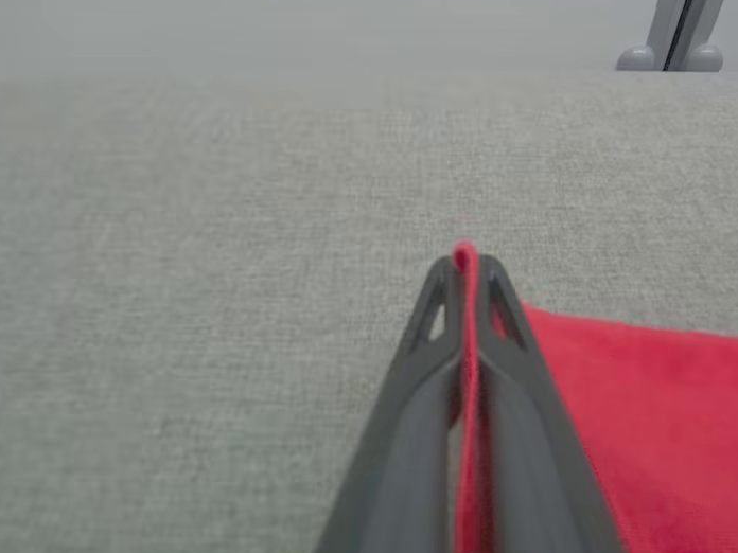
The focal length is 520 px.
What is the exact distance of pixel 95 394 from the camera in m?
0.151

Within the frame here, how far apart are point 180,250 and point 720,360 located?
6.49 inches

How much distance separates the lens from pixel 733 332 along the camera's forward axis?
0.425 feet

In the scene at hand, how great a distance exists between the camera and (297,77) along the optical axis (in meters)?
0.262

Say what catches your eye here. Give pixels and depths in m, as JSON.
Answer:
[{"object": "table", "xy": [69, 296], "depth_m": 0.177}]

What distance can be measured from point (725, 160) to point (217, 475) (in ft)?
0.656

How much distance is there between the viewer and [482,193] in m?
0.183

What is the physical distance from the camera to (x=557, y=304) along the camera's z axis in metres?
0.145

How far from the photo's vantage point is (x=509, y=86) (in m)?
0.236

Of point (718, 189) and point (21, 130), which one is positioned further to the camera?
point (21, 130)

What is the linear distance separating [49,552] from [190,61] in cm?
54.9

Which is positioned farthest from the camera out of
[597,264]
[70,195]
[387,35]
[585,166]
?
[387,35]

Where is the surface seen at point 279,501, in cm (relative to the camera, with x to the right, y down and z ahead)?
(-1.9, 4.9, 12.4)

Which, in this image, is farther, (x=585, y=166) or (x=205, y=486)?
(x=585, y=166)

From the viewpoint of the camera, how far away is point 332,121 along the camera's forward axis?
230 millimetres

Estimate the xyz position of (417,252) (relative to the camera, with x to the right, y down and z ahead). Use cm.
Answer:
(1.6, -0.8, 16.7)

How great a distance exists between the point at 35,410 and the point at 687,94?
0.881 feet

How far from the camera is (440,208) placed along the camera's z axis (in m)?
0.180
